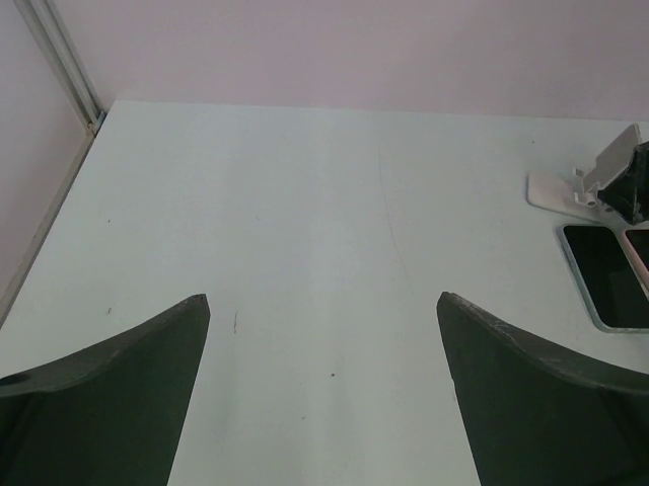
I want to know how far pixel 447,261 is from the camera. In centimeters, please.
49.3 cm
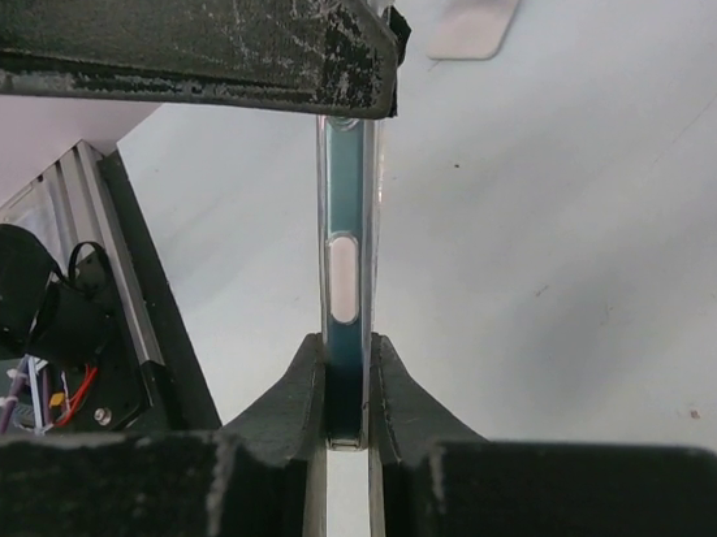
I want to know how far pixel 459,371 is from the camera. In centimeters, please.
31.8 cm
